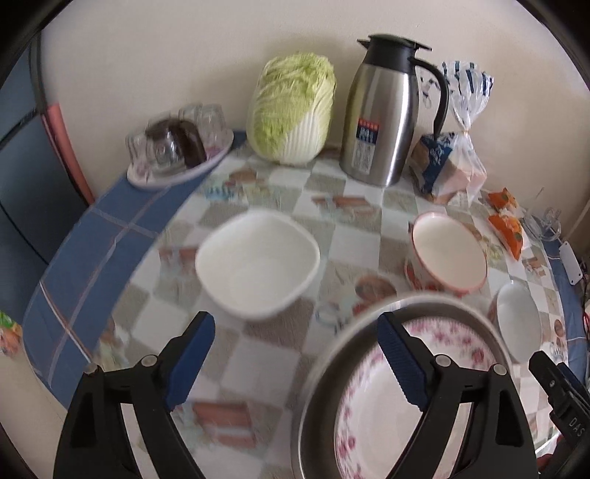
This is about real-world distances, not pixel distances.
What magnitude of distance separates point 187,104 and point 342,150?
0.46 m

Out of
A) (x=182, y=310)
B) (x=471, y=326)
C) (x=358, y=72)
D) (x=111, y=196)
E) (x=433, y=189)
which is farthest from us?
(x=111, y=196)

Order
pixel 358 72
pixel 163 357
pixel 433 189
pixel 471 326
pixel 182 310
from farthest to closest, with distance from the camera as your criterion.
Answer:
pixel 433 189 → pixel 358 72 → pixel 182 310 → pixel 471 326 → pixel 163 357

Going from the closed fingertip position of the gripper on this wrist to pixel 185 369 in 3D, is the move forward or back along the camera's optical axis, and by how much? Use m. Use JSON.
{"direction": "back", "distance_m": 0.058}

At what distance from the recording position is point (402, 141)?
1.046 ft

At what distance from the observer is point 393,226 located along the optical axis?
32.1 cm

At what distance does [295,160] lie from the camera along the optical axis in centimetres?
38.6

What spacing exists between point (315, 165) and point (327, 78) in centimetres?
17.7

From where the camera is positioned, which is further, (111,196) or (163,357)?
(111,196)

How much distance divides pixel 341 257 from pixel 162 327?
240 millimetres

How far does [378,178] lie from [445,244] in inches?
6.85

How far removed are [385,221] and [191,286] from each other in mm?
292

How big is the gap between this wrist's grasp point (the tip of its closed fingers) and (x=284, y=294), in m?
0.12

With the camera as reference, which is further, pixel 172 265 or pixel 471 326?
pixel 172 265

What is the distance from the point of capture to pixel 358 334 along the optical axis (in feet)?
0.54

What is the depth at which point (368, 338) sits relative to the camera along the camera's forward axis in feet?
0.54

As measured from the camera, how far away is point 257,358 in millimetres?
212

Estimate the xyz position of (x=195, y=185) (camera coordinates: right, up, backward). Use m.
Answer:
(-0.184, 0.126, -0.380)

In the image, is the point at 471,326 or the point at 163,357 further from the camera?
the point at 471,326

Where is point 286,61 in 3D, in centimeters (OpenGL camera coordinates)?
(-1.2, 30.3, -26.2)

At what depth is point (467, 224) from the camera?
0.33 m

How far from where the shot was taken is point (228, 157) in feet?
1.44

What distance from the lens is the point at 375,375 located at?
0.16m

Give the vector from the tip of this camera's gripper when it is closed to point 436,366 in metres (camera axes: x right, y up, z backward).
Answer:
(0.052, -0.006, 0.068)

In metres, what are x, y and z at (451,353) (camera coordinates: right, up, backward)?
(0.158, -0.100, -0.170)

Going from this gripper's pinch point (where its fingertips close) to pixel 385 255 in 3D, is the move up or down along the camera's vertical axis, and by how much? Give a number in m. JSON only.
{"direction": "up", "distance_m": 0.031}

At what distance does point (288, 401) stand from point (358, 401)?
7.2cm
